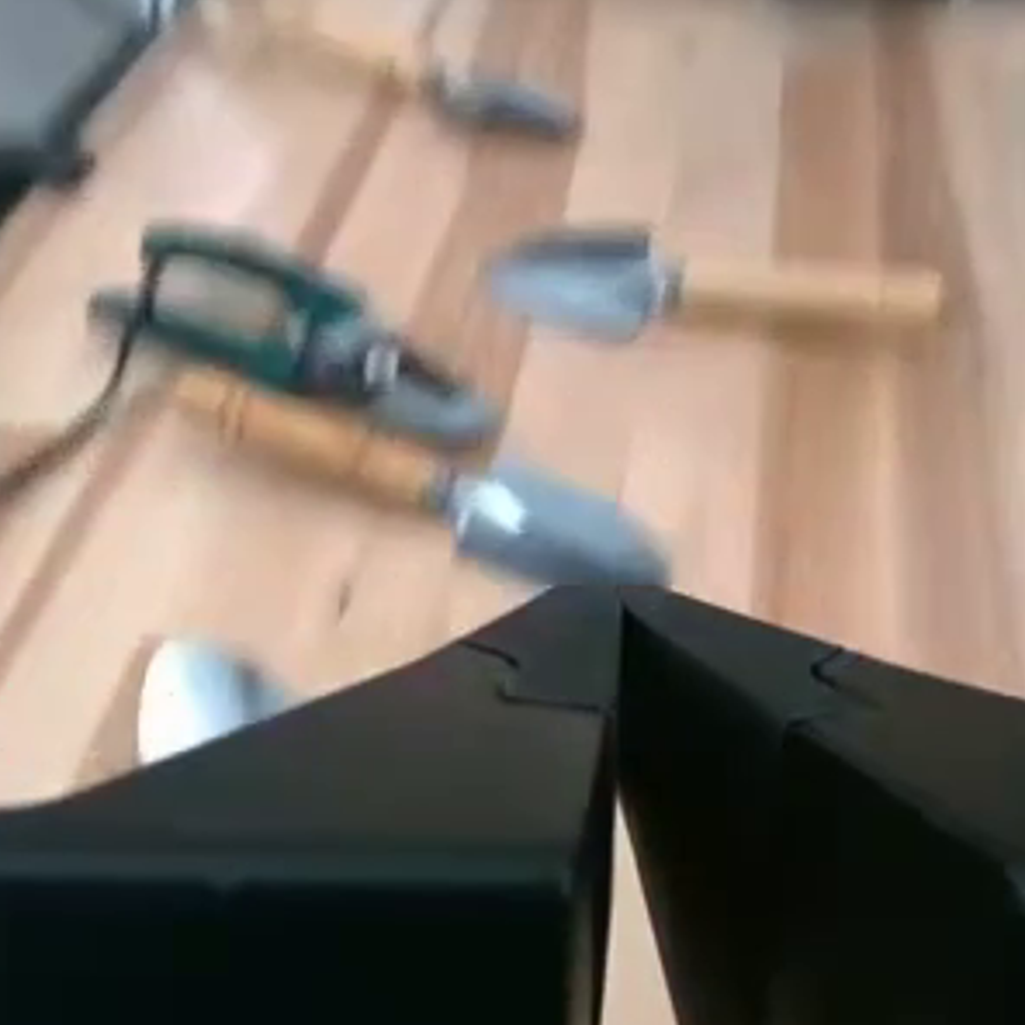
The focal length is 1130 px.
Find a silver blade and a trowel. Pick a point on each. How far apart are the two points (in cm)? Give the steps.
Silver blade: pixel (555, 535), depth ~ 35.4 cm
Trowel: pixel (593, 282), depth ~ 44.0 cm
Difference across the image ~ 9.3 cm
Depth difference = 44.0 - 35.4 = 8.6 cm
Distance = sqrt(difference across the image**2 + depth difference**2) = sqrt(9.3**2 + 8.6**2) = 12.7 cm
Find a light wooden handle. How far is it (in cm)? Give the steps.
Position in the image: (801, 296)
Edges: (680, 296), (940, 296)
Size in the image = 940 - 680 = 260 px
True size ~ 9.4 cm
Distance from the camera = focal length * true size / size in the image = 1130 * 9.4 / 260 = 40.9 cm
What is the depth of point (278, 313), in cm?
42.2
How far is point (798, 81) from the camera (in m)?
0.548
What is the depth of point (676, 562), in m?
0.352
